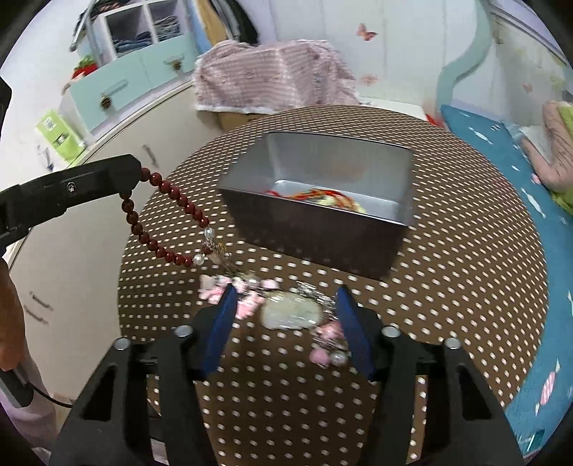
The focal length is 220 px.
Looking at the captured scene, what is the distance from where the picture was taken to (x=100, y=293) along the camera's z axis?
0.65 m

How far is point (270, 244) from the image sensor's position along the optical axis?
0.643 feet

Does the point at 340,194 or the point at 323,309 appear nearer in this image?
the point at 323,309

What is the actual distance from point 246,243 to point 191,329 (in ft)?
0.47

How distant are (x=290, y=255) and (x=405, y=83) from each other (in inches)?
61.50

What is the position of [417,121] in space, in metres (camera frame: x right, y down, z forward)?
(0.252, -0.215, 0.331)

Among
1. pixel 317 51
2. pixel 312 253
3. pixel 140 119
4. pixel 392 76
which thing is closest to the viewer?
pixel 312 253

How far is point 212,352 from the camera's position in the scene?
7.1 centimetres

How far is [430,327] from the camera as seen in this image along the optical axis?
13.2cm

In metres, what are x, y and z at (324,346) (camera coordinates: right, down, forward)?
(0.026, 0.078, 0.138)

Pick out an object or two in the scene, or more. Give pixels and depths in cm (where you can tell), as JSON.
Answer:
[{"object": "pearl", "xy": [338, 358], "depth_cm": 12.8}, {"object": "pink charms", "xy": [248, 306], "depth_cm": 16.7}, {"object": "pale jade pendant", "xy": [290, 314], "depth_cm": 15.4}, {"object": "metal tin", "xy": [316, 230], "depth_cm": 15.4}, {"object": "worktop", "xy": [447, 280], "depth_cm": 15.3}, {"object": "red bead bracelet", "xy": [168, 222]}]

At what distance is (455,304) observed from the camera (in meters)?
0.14

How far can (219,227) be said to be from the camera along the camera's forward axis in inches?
9.27

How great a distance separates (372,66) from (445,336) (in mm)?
1587

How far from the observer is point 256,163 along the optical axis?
20.8 cm

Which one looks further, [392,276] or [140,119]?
[140,119]

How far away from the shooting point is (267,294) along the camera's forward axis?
0.557ft

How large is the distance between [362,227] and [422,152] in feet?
0.77
